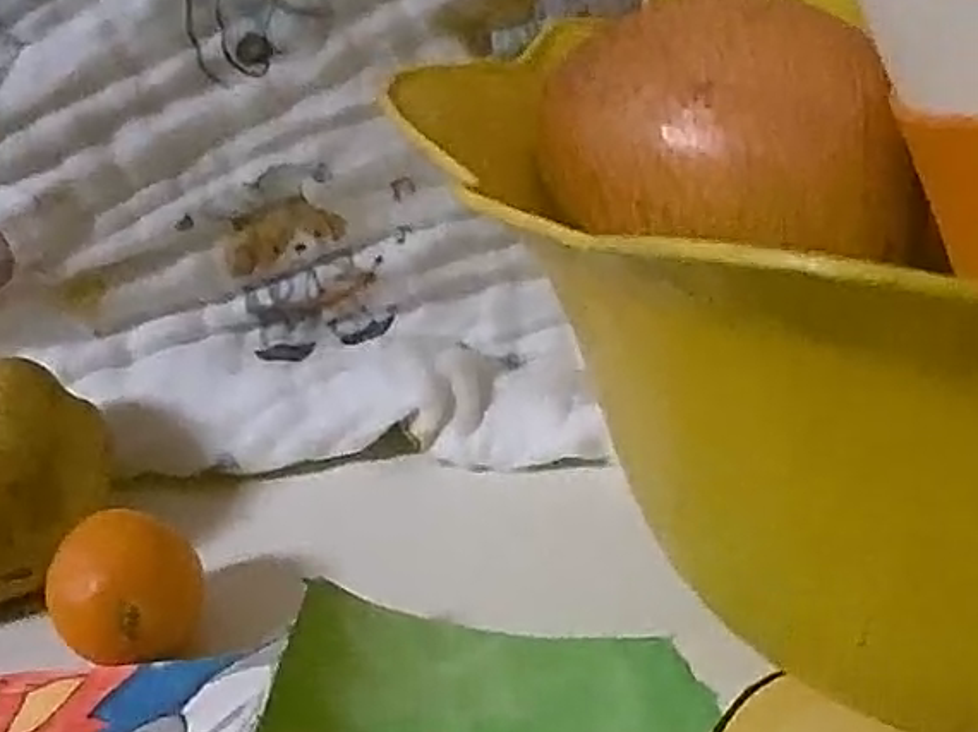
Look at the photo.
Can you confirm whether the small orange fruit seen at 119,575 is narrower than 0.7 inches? Nope.
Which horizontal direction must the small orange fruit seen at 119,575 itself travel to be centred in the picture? Right.
